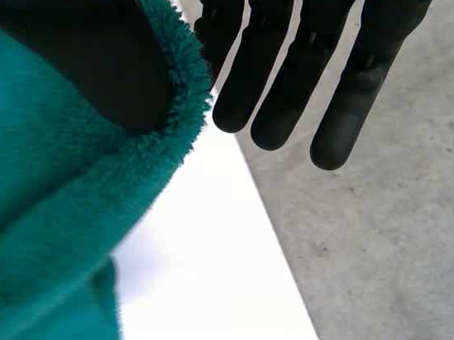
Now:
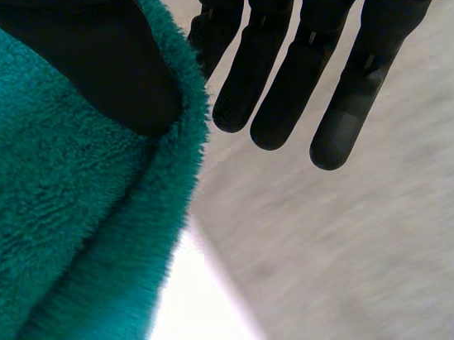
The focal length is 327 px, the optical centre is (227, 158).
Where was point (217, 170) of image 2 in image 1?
[293, 149]
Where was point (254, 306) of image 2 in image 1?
[306, 278]
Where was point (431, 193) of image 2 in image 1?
out of view
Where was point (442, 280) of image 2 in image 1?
out of view
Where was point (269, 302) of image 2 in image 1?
[321, 278]
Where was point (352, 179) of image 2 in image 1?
[428, 181]
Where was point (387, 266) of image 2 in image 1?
[447, 271]
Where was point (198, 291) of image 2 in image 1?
[259, 252]
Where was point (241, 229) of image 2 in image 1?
[307, 207]
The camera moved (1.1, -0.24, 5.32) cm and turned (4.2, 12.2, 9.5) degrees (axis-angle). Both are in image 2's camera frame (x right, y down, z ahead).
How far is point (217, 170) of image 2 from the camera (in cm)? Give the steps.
Same point in image 1: (293, 149)
Lens distortion: small
Without the rotation = (293, 149) rotated by (-4.2, -12.2, -9.5) degrees = (222, 168)
Parallax in x = 222 − 217 = 5 px, too small to triangulate
Depth ≈ 60.9 cm
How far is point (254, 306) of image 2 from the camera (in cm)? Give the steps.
Same point in image 1: (306, 278)
Lens distortion: small
Without the rotation = (306, 278) rotated by (-4.2, -12.2, -9.5) degrees = (257, 292)
Parallax in y = 292 − 306 = -14 px
Pixels from centre = 292 − 158 = 134 px
Depth = (focal length × move down − pixels from centre × move ahead) / parallax = (327 × (-0.24) − 134 × 5.32) / (-14) = (-78.48 − 712.88) / (-14) = -791.36 / (-14) = 56.5 cm
